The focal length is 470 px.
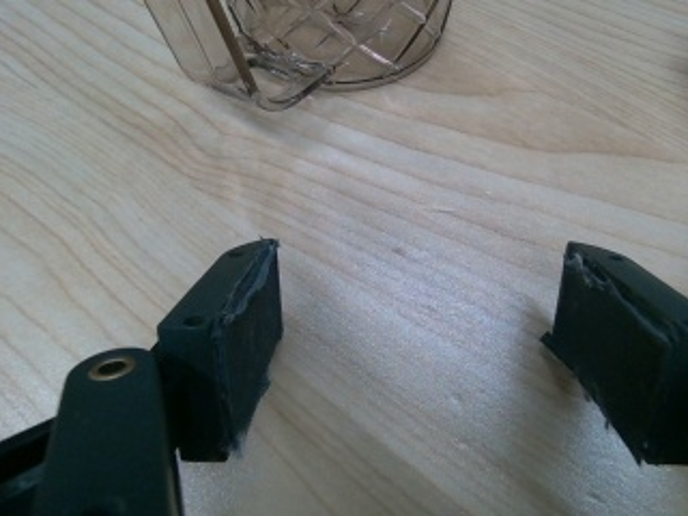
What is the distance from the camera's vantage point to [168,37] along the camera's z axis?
10.9cm

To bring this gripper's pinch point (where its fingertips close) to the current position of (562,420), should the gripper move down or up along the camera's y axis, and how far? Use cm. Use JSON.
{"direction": "down", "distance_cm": 2.7}

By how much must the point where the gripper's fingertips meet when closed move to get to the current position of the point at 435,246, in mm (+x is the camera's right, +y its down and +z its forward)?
(5, -9, 4)

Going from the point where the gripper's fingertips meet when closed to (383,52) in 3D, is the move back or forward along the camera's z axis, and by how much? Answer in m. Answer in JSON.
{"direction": "forward", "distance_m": 0.023}

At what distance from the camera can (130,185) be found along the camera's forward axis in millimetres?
131

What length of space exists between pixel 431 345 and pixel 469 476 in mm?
28

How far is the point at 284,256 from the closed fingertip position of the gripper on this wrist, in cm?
3.4

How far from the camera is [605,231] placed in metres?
0.114

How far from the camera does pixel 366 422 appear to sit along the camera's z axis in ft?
0.317

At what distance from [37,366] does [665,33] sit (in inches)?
8.17

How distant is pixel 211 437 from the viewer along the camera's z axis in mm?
68

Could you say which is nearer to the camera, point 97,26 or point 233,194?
point 233,194

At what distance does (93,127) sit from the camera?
0.142 metres

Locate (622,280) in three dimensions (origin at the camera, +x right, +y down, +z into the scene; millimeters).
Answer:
(44, 4, 71)

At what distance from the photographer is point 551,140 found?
0.130m

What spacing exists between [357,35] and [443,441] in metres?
0.105

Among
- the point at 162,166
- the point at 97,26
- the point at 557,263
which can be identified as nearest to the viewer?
the point at 557,263

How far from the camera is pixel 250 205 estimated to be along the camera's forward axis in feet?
0.410

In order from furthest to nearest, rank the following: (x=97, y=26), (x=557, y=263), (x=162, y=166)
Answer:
(x=97, y=26) > (x=162, y=166) > (x=557, y=263)

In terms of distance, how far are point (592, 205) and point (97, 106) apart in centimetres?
14.6

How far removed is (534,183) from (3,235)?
0.139 m

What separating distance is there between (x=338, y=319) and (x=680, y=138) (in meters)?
0.112

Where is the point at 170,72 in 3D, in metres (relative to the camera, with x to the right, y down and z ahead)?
(-0.054, -0.059, 0.152)

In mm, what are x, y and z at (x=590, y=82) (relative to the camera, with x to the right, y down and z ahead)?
(77, -55, 140)

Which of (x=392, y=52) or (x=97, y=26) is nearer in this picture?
(x=392, y=52)

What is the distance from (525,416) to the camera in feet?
0.311
